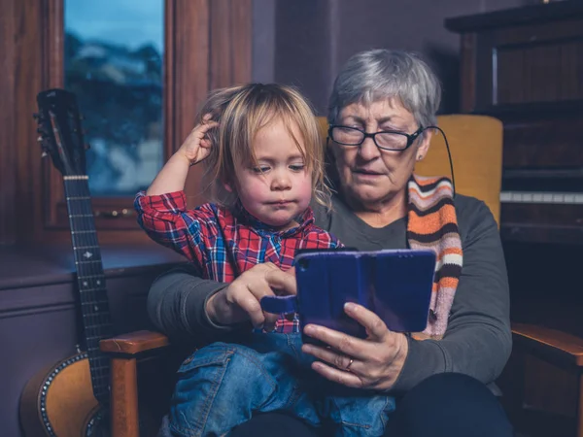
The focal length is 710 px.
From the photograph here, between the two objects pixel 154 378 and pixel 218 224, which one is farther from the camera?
pixel 154 378

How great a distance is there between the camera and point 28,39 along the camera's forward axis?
7.95ft

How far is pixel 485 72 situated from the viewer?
2.15 metres

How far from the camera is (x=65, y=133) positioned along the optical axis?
187cm

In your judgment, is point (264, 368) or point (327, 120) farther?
point (327, 120)

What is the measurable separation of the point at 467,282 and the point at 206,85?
1.26 m

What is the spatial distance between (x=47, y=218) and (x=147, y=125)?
0.48 metres

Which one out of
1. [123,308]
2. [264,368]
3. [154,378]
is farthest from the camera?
[123,308]

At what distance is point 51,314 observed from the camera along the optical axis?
183 centimetres

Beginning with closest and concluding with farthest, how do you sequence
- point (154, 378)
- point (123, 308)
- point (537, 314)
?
point (154, 378)
point (123, 308)
point (537, 314)

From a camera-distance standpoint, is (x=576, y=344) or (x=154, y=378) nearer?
(x=576, y=344)

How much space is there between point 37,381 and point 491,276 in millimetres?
1111

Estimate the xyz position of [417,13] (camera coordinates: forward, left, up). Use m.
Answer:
(2.59, -0.46, 0.75)

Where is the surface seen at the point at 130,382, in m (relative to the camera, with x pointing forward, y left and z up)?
(1.33, 0.30, -0.31)

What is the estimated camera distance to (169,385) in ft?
5.55

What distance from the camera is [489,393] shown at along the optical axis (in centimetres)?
113

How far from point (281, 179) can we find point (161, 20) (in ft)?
4.58

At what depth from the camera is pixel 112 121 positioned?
2514 mm

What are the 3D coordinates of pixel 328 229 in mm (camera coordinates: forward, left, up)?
(1623, -86, -26)

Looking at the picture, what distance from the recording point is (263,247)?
1.36m

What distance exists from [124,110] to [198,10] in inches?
17.5

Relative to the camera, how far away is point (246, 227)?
1.37 metres

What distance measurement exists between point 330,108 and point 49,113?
752 mm
